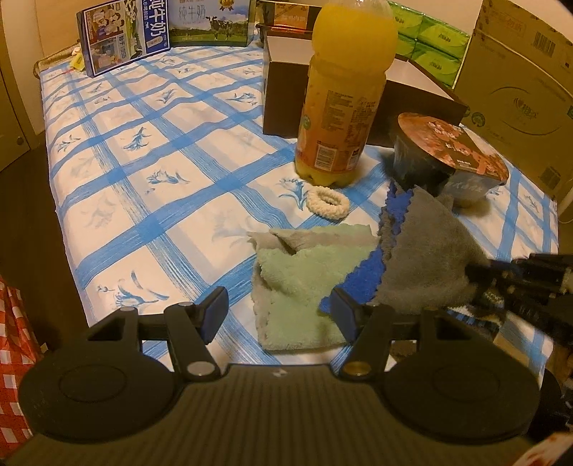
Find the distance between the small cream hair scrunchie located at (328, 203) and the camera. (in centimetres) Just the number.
31.8

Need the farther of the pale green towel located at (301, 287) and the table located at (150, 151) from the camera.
table

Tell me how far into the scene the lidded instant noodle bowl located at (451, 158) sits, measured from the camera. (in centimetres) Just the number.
27.2

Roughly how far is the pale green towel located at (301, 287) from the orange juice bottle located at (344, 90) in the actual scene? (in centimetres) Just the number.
19.3

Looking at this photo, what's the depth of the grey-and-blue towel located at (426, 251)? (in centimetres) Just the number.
21.7

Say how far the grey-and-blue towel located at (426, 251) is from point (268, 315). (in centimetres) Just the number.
15.2

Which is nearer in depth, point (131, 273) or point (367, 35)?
point (367, 35)

